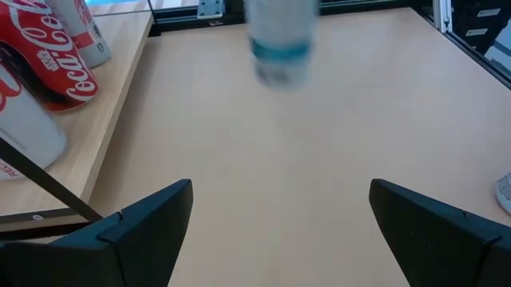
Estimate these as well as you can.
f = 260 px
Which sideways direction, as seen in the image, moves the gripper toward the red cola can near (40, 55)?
Left.

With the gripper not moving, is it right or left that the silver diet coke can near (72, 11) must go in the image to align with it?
Right.

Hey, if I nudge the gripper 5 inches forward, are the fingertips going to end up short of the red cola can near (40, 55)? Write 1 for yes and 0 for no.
1

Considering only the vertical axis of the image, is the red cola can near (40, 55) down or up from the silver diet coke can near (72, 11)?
Down.

